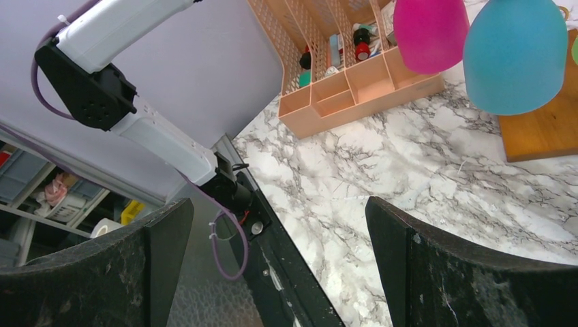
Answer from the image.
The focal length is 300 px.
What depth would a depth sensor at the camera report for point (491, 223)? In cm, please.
40.4
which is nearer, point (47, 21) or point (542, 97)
point (542, 97)
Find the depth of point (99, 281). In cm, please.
7.6
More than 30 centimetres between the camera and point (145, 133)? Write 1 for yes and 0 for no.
1
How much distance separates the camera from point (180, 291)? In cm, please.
68.1
